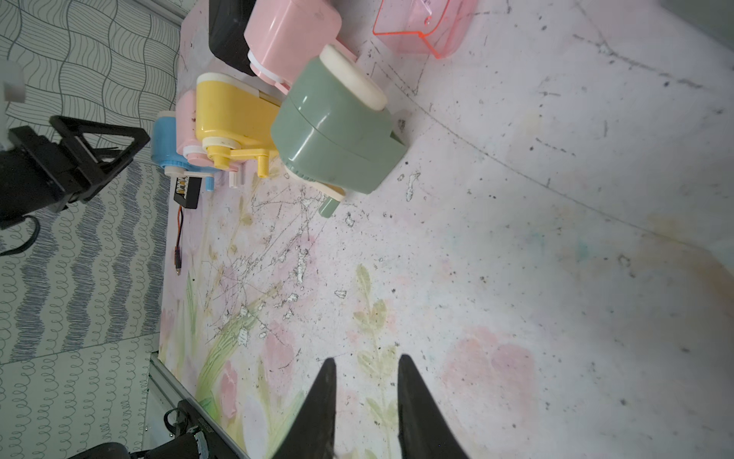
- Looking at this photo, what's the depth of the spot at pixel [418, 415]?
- Roughly 6.7 cm.
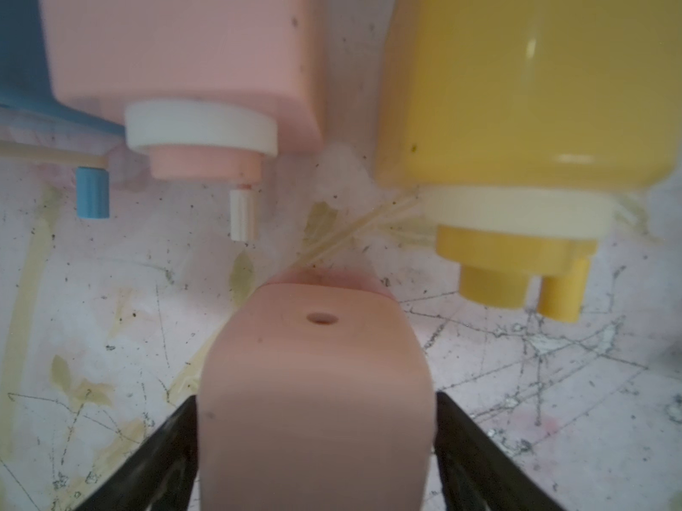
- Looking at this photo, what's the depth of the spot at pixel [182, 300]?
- Roughly 13.7 cm.
